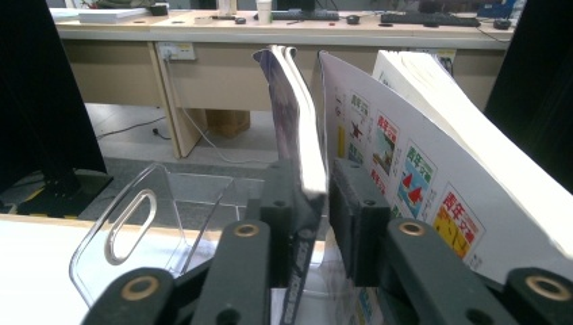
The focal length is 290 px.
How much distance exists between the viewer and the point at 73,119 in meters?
1.277

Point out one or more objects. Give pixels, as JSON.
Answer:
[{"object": "thin magazine", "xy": [293, 122]}]

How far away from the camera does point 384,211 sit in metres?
0.074

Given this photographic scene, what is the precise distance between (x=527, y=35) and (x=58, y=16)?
81.89 inches

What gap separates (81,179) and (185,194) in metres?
1.525

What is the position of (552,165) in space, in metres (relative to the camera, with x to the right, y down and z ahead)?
(0.987, 0.011, 1.085)

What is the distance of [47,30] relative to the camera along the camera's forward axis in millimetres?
1075

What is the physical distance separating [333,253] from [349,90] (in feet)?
0.612

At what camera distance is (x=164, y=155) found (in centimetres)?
180.5

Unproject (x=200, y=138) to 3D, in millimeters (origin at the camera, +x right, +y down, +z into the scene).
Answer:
(-572, -160, 1957)

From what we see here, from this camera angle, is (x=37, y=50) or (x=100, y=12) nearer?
(x=37, y=50)

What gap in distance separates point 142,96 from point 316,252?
1.531 m

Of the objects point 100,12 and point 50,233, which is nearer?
point 50,233

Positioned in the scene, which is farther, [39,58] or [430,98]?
[39,58]

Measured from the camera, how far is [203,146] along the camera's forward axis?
74.36 inches

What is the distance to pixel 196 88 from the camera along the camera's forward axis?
5.014 ft

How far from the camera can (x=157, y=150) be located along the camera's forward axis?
6.065ft

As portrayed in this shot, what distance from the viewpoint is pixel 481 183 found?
93 mm
